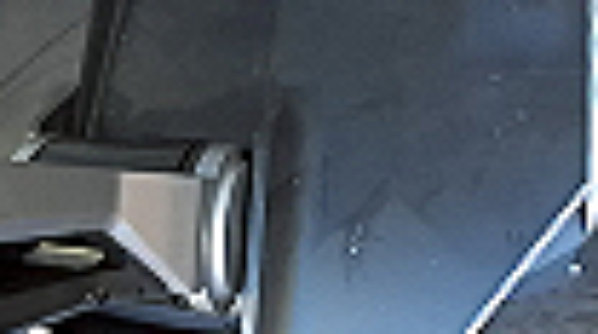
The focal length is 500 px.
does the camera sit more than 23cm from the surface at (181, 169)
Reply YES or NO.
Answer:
YES
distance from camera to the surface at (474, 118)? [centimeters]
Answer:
39.8
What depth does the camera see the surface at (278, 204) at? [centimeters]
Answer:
40.6
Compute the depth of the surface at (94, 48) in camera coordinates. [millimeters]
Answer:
475
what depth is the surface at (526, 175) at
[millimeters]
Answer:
387
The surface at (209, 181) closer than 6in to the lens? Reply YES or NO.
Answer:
NO
